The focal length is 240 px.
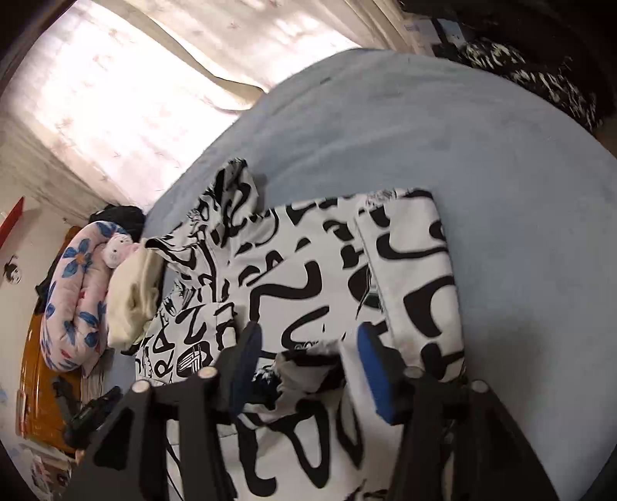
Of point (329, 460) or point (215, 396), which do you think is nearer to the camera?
point (215, 396)

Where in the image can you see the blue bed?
(501, 154)

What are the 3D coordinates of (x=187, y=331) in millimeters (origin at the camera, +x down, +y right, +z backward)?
(106, -195, -333)

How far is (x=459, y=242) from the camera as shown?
0.569 ft

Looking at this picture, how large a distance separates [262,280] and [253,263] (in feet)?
0.135

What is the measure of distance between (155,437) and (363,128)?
0.415m

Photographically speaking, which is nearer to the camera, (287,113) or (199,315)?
(199,315)

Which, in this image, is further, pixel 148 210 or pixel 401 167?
pixel 148 210

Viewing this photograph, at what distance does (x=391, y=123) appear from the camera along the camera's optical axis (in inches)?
11.64

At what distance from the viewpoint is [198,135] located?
968 millimetres

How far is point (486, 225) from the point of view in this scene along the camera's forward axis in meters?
0.163

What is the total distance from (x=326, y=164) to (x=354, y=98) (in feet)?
0.684

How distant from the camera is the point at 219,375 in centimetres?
7.3

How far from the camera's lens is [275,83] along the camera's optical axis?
0.851m

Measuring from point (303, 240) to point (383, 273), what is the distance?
11.7 centimetres

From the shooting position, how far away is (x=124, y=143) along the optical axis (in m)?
0.844

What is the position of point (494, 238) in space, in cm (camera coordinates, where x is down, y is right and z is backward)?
(-2.3, 15.7, -15.5)

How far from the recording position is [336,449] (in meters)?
0.146
